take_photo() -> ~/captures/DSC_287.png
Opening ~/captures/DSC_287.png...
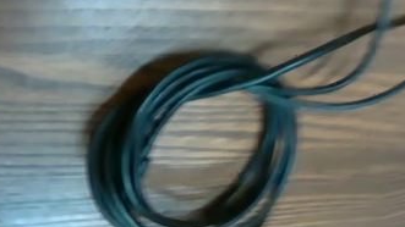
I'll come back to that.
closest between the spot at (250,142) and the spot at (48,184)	spot at (48,184)
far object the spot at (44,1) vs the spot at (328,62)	spot at (328,62)
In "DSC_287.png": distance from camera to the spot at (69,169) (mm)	203
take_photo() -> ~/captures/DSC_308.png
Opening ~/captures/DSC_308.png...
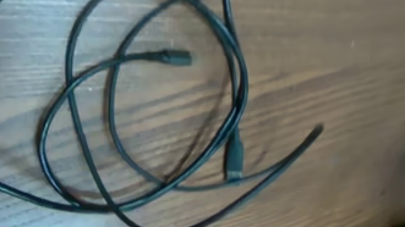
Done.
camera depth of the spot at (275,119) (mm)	362
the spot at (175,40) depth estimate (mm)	304
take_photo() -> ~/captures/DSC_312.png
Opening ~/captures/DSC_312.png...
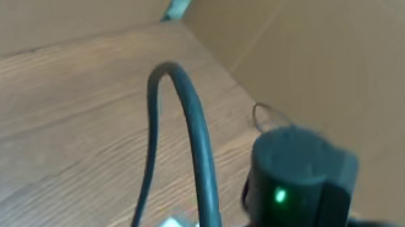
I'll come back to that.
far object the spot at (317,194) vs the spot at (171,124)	spot at (171,124)
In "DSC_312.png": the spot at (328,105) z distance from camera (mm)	926
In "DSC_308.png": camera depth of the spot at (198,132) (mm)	327
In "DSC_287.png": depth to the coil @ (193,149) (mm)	226
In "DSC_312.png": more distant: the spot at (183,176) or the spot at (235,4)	spot at (235,4)
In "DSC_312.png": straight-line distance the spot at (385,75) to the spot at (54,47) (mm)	697
